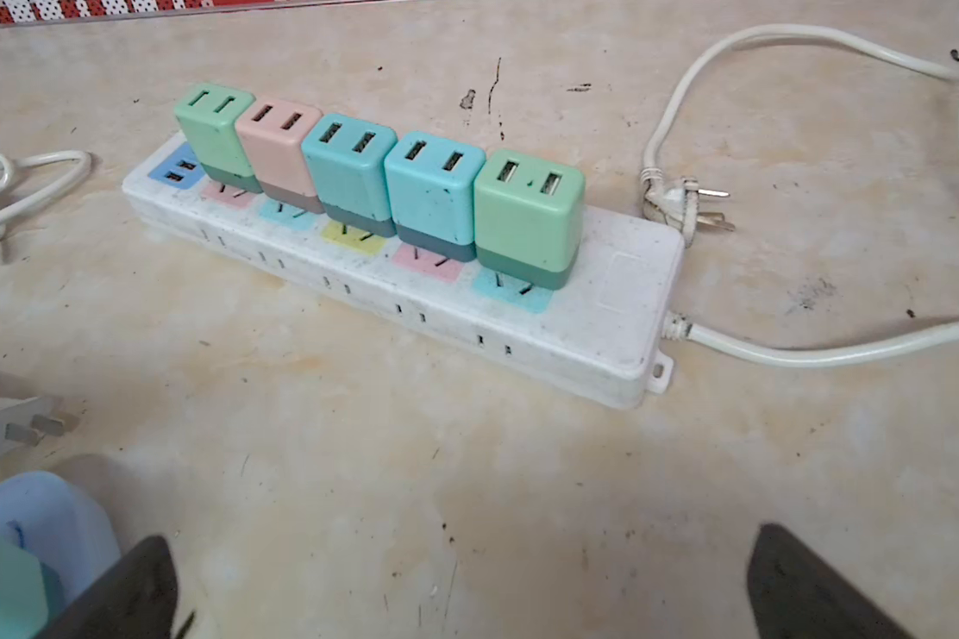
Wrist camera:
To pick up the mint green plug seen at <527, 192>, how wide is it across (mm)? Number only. 43
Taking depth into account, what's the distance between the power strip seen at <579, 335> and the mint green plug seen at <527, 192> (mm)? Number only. 58
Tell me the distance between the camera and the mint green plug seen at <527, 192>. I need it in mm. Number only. 222
